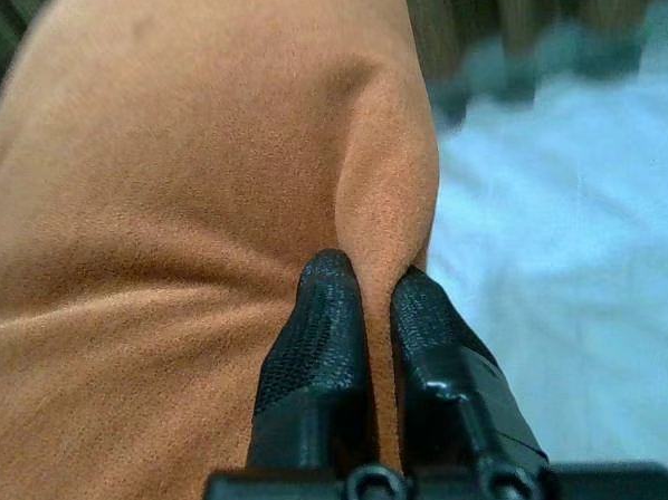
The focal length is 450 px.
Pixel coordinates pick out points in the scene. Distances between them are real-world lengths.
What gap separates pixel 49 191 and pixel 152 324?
0.149 feet

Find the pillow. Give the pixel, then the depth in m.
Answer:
(179, 181), 0.109 m

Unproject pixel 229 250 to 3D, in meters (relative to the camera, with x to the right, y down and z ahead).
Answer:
(-0.025, 0.000, 0.107)

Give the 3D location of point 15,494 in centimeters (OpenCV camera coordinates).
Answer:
(-6.5, 5.0, 9.4)

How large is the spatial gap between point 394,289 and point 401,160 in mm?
30

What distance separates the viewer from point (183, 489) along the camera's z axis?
0.09 metres

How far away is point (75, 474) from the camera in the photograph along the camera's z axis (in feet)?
0.30

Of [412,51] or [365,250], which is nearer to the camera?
[365,250]

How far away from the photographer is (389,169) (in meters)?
0.10

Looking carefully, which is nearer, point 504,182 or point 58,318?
point 58,318

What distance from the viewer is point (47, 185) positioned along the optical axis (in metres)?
0.12

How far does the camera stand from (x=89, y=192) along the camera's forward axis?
0.363ft

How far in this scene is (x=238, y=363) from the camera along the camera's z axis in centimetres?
10.0

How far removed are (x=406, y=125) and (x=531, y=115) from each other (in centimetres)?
82.6

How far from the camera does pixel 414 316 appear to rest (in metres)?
0.07

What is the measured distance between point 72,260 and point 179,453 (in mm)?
52

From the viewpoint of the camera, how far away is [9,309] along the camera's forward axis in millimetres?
110
